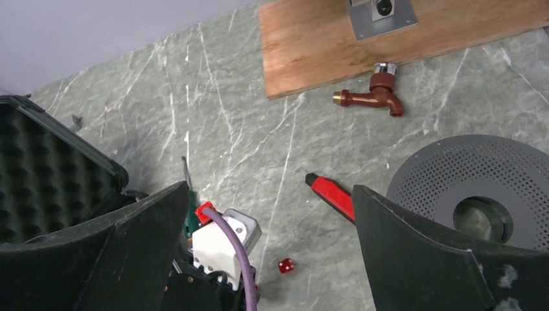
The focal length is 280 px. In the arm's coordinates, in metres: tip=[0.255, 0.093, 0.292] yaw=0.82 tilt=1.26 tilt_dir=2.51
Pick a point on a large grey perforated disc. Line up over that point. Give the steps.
Large grey perforated disc: pixel (469, 165)
Going straight down, the gripper lands at: (344, 235)
Offset right in the picture ≈ 0.156 m
Offset up in the picture ≈ 0.067 m
Picture right, in the arm's axes = (cos(yaw), sin(yaw)) = (cos(0.82), sin(0.82)) = (0.682, 0.731)
Picture up, in the arm's axes = (-sin(yaw), cos(yaw)) = (-0.731, 0.682)
Move = offset right * picture right + offset up * picture up = 0.156 * (0.682, 0.731) + 0.067 * (-0.731, 0.682) = (0.057, 0.160) m
New position = tip + move = (0.255, 0.093) + (0.057, 0.160) = (0.312, 0.253) m
Distance to move = sqrt(0.057^2 + 0.160^2) = 0.170 m
Lined up already (within 0.02 m)? 0.170 >= 0.02, so no
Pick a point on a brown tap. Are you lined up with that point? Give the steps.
Brown tap: pixel (380, 98)
Going straight down, the gripper lands at: (344, 235)
Offset right in the picture ≈ 0.073 m
Offset up in the picture ≈ 0.196 m
Picture right, in the arm's axes = (cos(yaw), sin(yaw)) = (cos(0.82), sin(0.82)) = (0.682, 0.731)
Picture up, in the arm's axes = (-sin(yaw), cos(yaw)) = (-0.731, 0.682)
Move = offset right * picture right + offset up * picture up = 0.073 * (0.682, 0.731) + 0.196 * (-0.731, 0.682) = (-0.093, 0.187) m
New position = tip + move = (0.255, 0.093) + (-0.093, 0.187) = (0.162, 0.280) m
Distance to move = sqrt((-0.093)^2 + 0.187^2) = 0.209 m
Lined up (within 0.02 m)? 0.209 >= 0.02, so no
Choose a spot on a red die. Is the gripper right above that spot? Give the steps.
Red die: pixel (287, 262)
Going straight down, the gripper lands at: (344, 235)
Offset right in the picture ≈ -0.080 m
Offset up in the picture ≈ -0.036 m
Picture right, in the arm's axes = (cos(yaw), sin(yaw)) = (cos(0.82), sin(0.82)) = (0.682, 0.731)
Picture up, in the arm's axes = (-sin(yaw), cos(yaw)) = (-0.731, 0.682)
Move = offset right * picture right + offset up * picture up = -0.080 * (0.682, 0.731) + (-0.036) * (-0.731, 0.682) = (-0.028, -0.083) m
New position = tip + move = (0.255, 0.093) + (-0.028, -0.083) = (0.227, 0.010) m
Distance to move = sqrt((-0.028)^2 + (-0.083)^2) = 0.088 m
Lined up (within 0.02 m)? 0.088 >= 0.02, so no
